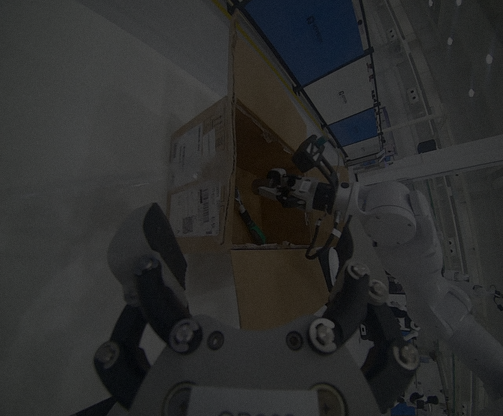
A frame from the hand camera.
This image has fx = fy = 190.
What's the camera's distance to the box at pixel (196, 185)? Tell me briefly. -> 29.8 centimetres.
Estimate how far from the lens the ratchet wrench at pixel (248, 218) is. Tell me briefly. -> It's roughly 49.7 centimetres from the lens.
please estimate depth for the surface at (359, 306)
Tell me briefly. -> 7.2 centimetres.
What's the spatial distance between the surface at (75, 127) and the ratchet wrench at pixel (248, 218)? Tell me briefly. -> 36.9 centimetres or so.
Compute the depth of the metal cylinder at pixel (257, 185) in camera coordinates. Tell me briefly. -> 42.3 centimetres, roughly.
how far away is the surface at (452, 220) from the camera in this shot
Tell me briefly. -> 507.2 centimetres from the camera.
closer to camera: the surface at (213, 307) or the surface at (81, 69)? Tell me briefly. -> The surface at (81, 69) is in front.
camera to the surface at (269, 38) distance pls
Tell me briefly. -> It's 206.5 centimetres away.
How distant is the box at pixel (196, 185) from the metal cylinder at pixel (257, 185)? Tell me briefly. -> That's roughly 16.0 centimetres.
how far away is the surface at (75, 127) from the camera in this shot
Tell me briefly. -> Estimated at 24.9 centimetres.
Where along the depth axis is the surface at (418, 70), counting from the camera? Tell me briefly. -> It's roughly 460.3 centimetres from the lens.
